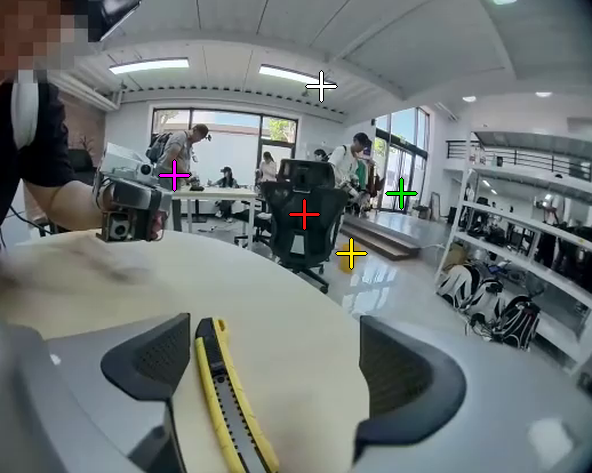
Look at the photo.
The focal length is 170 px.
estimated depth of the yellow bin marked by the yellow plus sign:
1.91 m
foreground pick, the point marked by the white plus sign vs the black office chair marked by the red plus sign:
the black office chair marked by the red plus sign
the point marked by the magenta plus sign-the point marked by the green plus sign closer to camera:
the point marked by the magenta plus sign
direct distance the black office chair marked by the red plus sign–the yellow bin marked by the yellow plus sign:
1.06 m
